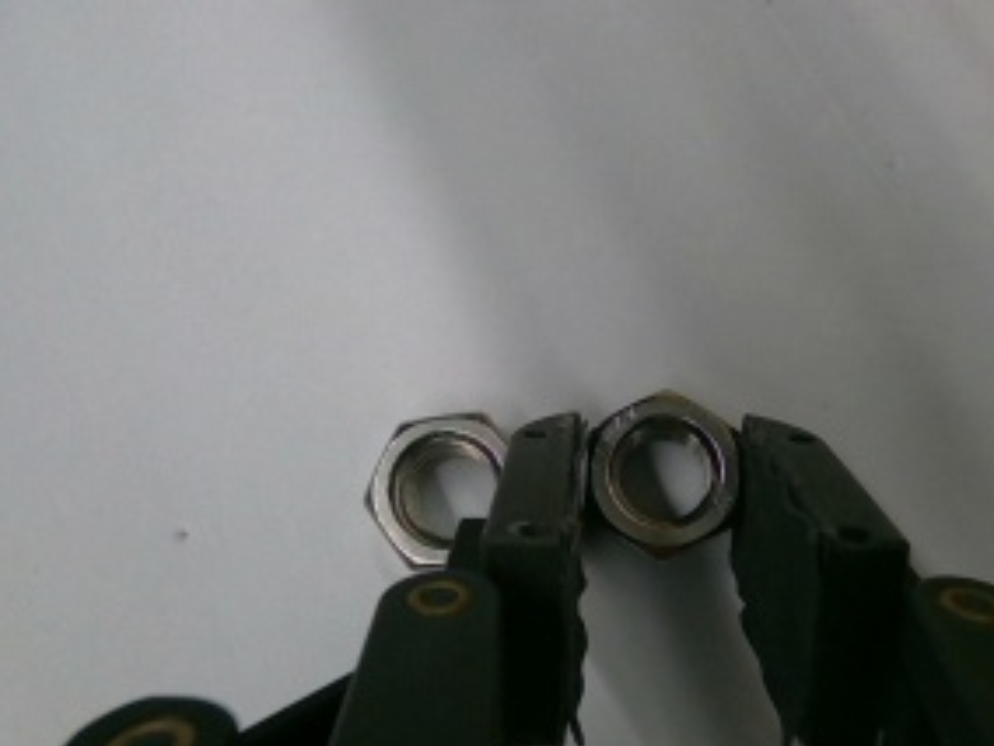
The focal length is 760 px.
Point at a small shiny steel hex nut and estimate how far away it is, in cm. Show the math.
Location: (659, 418)
Edge pixels: (597, 506), (734, 437)
Size in the image = sqrt((734 - 597)^2 + (506 - 437)^2) = 153 px
True size ≈ 1.8 cm
Depth = focal length * true size / size in the image = 760 * 1.8 / 153 = 8.9 cm
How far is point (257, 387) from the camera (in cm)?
12.0
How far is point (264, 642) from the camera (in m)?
0.110
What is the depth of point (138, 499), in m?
0.116
